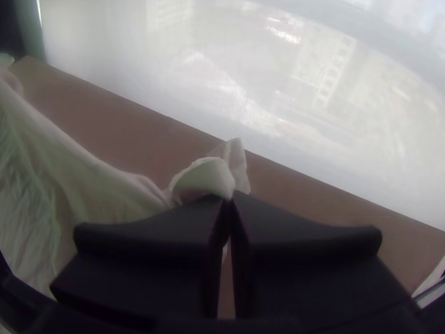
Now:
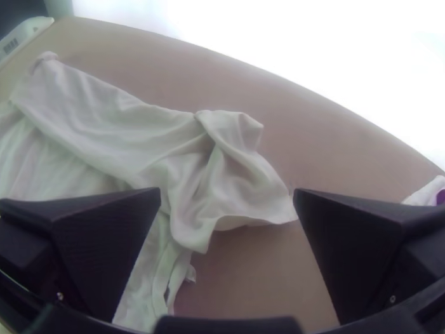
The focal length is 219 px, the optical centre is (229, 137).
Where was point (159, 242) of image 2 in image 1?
out of view
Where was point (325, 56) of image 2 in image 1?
[312, 109]
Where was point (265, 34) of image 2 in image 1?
[238, 83]
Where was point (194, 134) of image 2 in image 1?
hidden
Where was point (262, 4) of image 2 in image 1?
[234, 45]
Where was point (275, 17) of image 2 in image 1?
[250, 62]
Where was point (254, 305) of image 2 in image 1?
out of view
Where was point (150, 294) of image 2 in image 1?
out of view
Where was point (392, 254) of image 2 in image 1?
on the gripper
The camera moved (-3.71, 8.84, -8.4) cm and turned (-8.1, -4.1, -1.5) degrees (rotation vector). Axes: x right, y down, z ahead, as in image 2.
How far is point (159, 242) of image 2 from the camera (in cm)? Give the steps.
In image 1: out of view, so can't triangulate
Estimated depth ~ 18.4 cm
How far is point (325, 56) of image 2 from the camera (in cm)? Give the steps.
In image 1: (312, 109)
Lens distortion: too large to triangulate
Estimated depth ~ 46.7 cm
